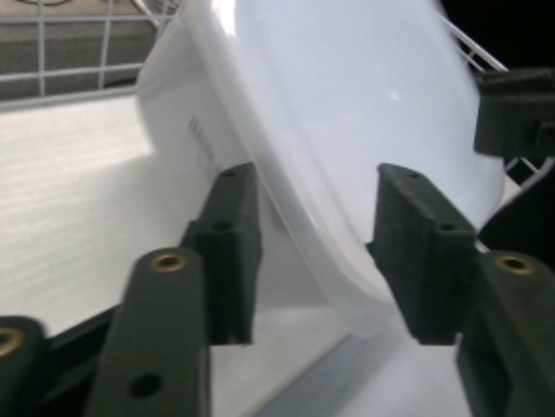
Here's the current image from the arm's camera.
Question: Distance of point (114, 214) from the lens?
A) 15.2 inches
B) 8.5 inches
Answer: A) 15.2 inches

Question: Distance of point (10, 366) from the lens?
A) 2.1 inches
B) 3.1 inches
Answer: A) 2.1 inches

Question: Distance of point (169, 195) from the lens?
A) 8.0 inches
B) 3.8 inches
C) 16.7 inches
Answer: C) 16.7 inches

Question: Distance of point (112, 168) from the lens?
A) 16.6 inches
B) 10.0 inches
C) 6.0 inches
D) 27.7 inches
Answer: A) 16.6 inches

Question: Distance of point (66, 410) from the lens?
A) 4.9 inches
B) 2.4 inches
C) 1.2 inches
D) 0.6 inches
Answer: B) 2.4 inches

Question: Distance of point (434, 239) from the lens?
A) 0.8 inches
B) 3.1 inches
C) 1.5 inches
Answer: B) 3.1 inches

